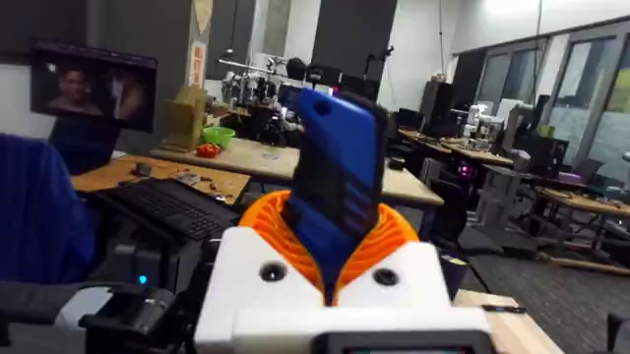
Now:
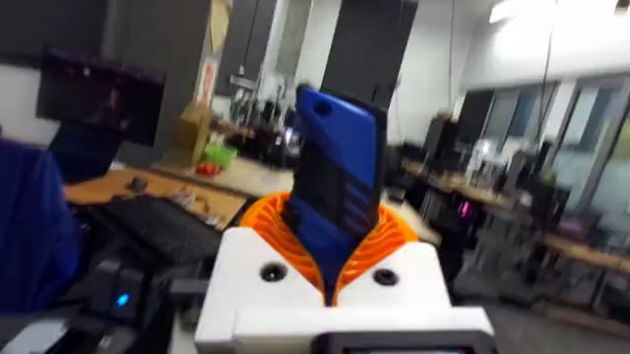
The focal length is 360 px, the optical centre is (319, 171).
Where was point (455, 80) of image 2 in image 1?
[446, 42]
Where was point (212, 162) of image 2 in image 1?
[211, 144]
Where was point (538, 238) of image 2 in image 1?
[538, 191]
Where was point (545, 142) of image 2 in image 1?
[541, 96]
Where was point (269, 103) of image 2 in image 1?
[261, 80]
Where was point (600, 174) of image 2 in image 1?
[597, 123]
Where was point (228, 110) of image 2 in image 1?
[221, 90]
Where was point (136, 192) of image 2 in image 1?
[141, 176]
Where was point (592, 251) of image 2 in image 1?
[591, 199]
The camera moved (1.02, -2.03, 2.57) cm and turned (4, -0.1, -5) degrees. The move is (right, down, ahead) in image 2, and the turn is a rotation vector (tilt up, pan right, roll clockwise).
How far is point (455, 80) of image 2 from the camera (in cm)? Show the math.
Same point in image 1: (446, 42)
Lens distortion: small
Corrected for the turn = (446, 42) rotated by (-4, 0.1, 5) degrees = (453, 81)
Shift in x = 453 − 455 = -2 px, too small to triangulate
Estimated depth ≈ 684.0 cm
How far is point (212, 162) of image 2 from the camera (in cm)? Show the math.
Same point in image 1: (211, 144)
Lens distortion: small
Corrected for the turn = (211, 144) rotated by (-4, 0.1, 5) degrees = (214, 160)
Shift in x = 214 − 212 = 2 px, too small to triangulate
Estimated depth ≈ 255.4 cm
